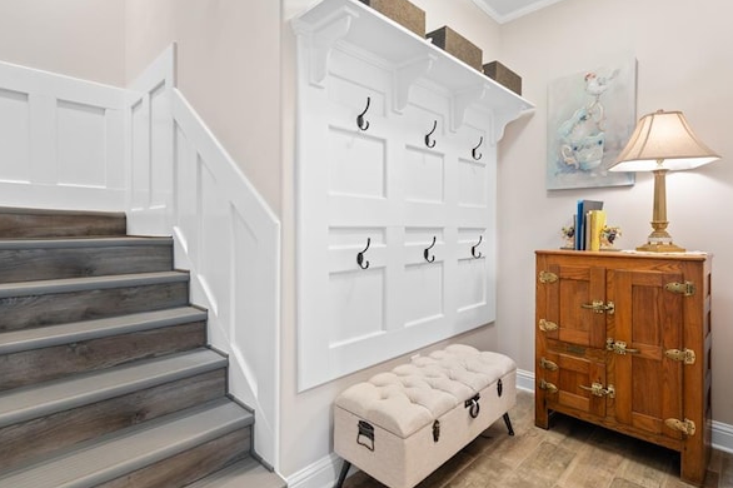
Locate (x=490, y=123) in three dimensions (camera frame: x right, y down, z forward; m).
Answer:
(0.88, -0.85, 2.69)

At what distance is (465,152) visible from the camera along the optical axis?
2.53 metres

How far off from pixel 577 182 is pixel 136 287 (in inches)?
104

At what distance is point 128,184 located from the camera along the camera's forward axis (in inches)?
110

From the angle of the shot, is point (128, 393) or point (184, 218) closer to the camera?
point (128, 393)

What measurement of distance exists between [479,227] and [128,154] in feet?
8.33

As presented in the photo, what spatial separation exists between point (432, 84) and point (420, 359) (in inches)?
60.6

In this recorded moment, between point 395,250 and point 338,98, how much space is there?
31.6 inches

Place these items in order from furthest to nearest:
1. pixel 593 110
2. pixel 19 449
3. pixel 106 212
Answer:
pixel 106 212
pixel 593 110
pixel 19 449

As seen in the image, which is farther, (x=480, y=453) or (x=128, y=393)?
(x=480, y=453)

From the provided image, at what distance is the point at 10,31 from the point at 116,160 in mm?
938

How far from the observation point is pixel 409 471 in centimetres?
148

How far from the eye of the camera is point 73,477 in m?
1.27

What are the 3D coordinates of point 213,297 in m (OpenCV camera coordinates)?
(-0.75, 0.26, 1.93)

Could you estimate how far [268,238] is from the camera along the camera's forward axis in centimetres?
155

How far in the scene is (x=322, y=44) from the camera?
5.18 feet

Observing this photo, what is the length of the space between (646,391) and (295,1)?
2367 millimetres

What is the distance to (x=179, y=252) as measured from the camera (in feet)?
7.34

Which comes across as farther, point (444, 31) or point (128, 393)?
point (444, 31)

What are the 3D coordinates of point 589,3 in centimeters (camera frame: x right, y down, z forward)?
(144, -155, 241)

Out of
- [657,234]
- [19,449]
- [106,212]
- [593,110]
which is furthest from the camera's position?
[106,212]

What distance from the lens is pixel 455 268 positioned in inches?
97.2

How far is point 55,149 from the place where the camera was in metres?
2.63
